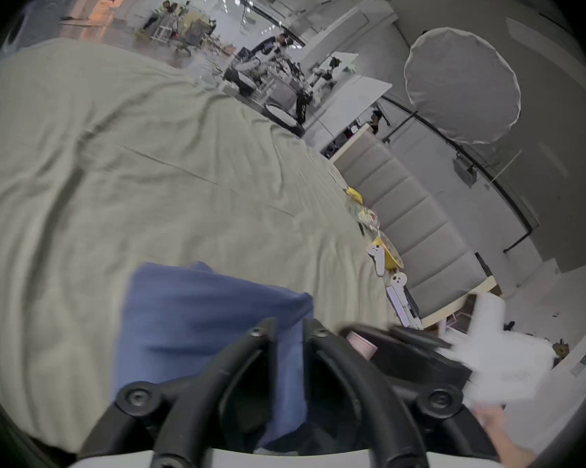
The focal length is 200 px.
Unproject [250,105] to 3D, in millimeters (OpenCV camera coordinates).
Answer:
(-746, -2286, 2981)

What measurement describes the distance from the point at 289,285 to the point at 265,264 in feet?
0.165

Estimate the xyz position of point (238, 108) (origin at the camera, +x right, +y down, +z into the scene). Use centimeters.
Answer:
(-23.0, -53.8, 71.0)

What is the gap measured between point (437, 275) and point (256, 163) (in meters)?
0.851

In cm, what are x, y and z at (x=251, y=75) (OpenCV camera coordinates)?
(-82.1, -314.4, 302.7)

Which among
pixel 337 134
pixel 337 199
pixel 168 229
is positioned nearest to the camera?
pixel 168 229

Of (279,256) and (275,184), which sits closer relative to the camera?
(279,256)

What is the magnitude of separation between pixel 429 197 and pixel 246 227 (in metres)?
0.906

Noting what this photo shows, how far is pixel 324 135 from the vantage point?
9.442ft

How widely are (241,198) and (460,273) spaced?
892 millimetres

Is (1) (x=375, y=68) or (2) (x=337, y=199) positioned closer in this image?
(2) (x=337, y=199)

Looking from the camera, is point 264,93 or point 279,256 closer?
point 279,256

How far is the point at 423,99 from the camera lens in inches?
37.82

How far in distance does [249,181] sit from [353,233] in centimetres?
44.1

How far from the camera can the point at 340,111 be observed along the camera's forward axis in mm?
2767

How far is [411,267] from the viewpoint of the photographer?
807 millimetres

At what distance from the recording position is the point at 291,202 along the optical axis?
491 millimetres

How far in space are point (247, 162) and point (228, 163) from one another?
0.240ft

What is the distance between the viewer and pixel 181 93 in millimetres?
446

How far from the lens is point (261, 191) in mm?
419

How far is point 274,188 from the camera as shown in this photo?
470 millimetres

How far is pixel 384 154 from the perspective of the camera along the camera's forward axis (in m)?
1.021

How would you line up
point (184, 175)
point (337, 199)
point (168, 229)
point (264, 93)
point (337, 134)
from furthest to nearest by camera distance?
point (264, 93), point (337, 134), point (337, 199), point (184, 175), point (168, 229)
